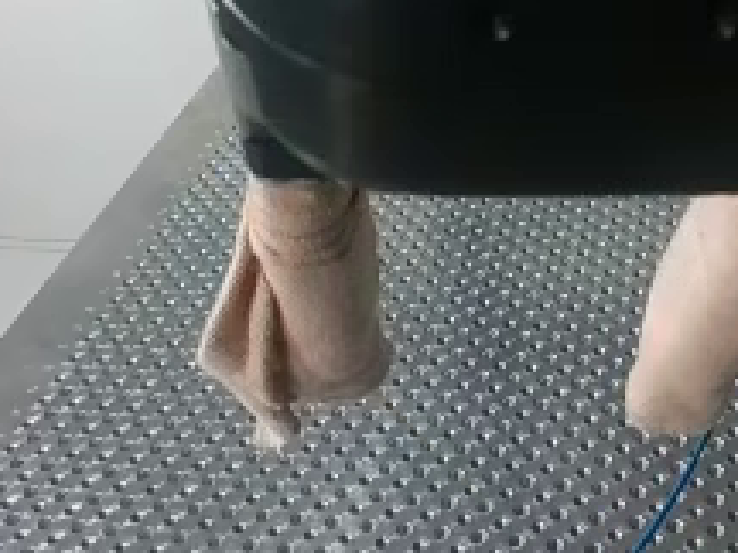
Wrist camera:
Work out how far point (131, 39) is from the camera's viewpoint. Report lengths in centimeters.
170.7 centimeters
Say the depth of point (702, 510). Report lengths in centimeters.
52.8 centimeters
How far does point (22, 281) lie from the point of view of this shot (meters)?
2.004 meters
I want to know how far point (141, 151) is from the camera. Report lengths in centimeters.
185.3 centimeters
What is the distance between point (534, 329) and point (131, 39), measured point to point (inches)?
48.2 inches
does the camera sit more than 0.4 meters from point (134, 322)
yes
